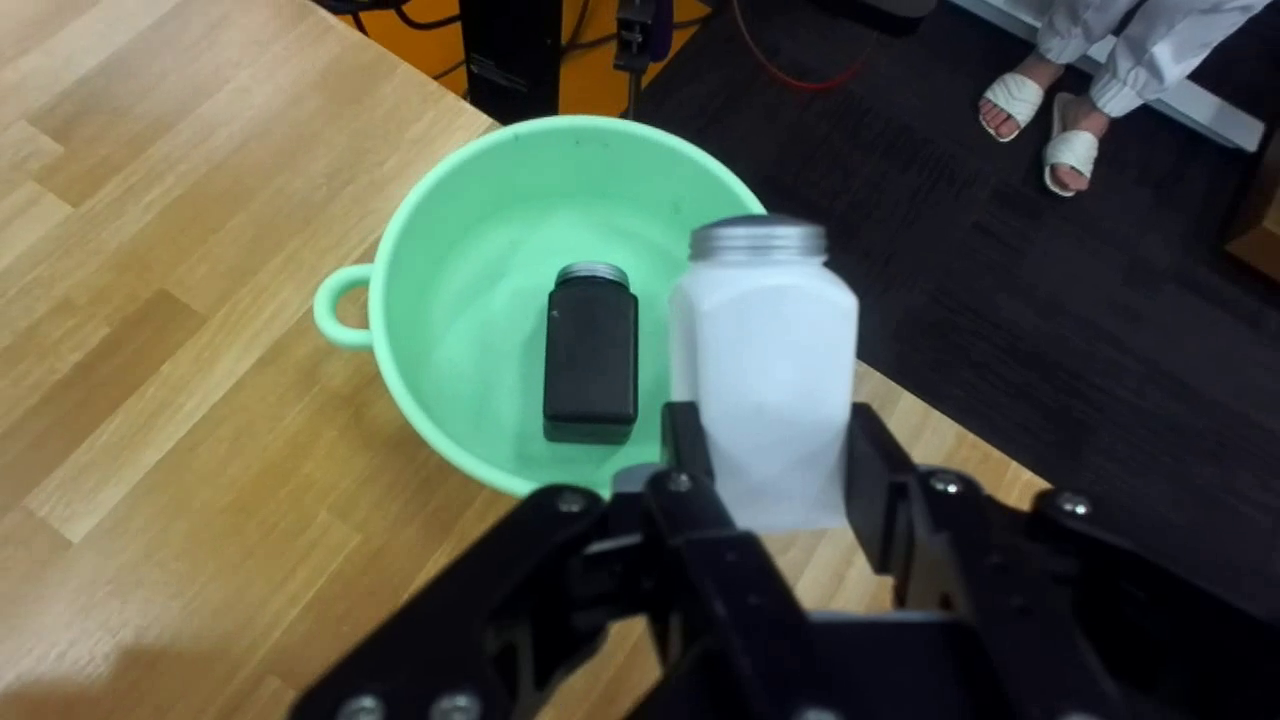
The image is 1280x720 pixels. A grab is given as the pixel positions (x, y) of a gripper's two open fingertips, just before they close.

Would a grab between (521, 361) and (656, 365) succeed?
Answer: Yes

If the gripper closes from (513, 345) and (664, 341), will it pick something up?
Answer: Yes

